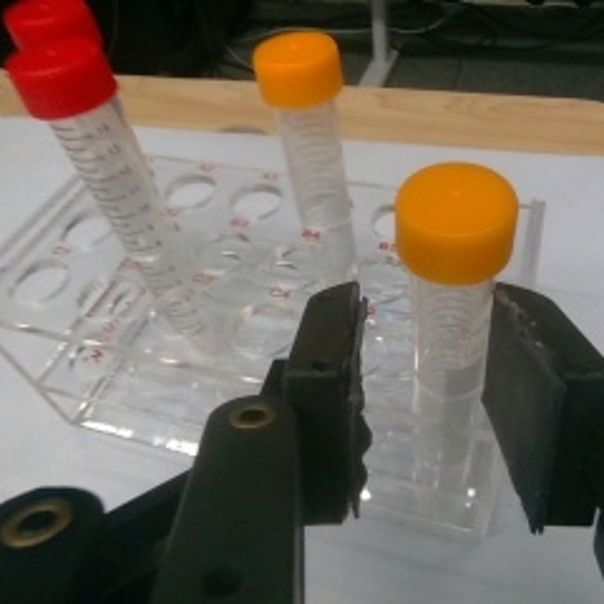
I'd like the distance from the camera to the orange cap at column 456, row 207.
89 millimetres or so.
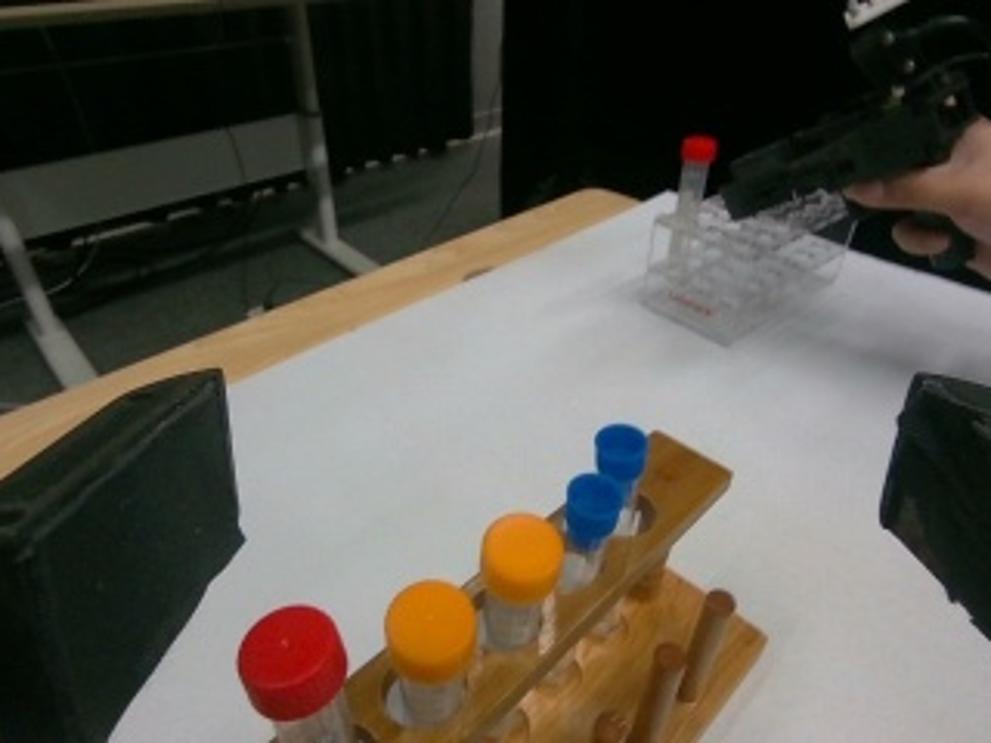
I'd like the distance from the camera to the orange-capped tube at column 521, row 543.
169 millimetres or so.
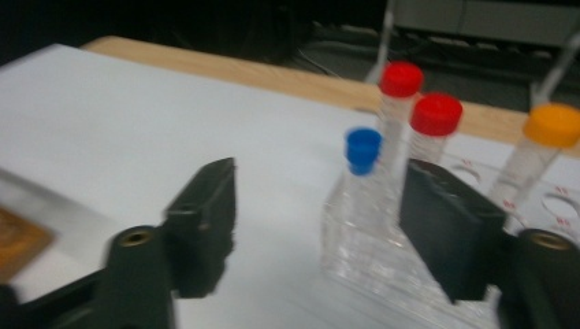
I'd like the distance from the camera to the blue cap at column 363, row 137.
135 millimetres or so.
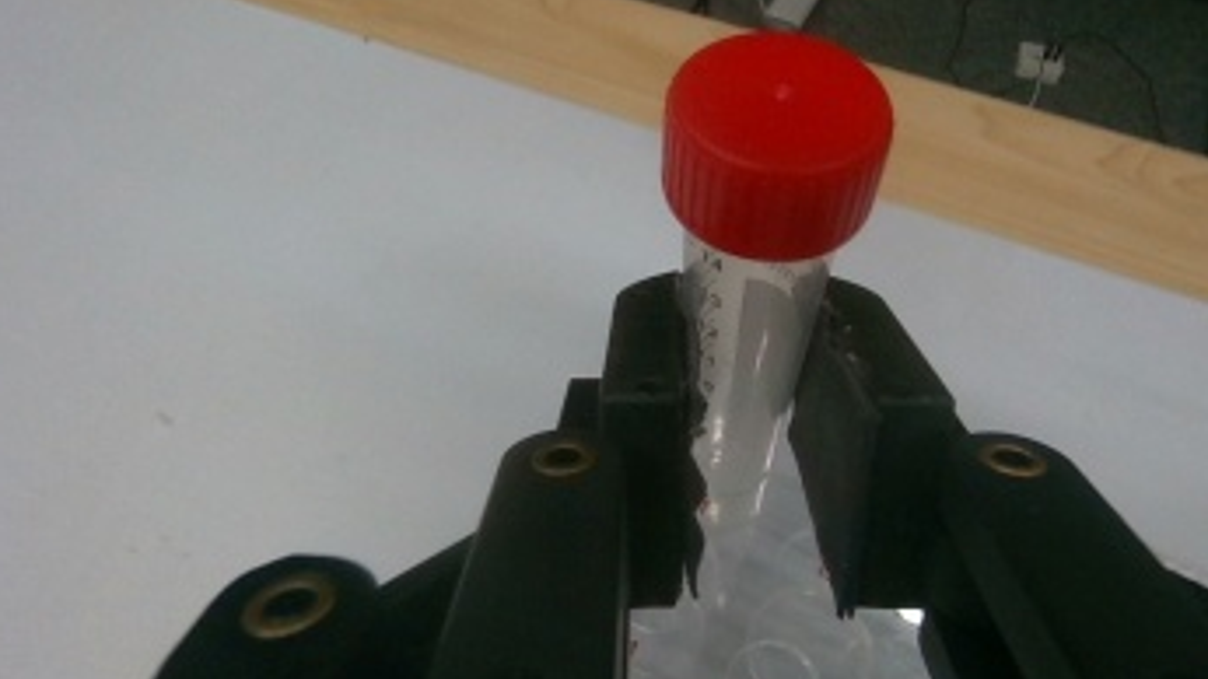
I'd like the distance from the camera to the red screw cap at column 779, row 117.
55 millimetres or so.
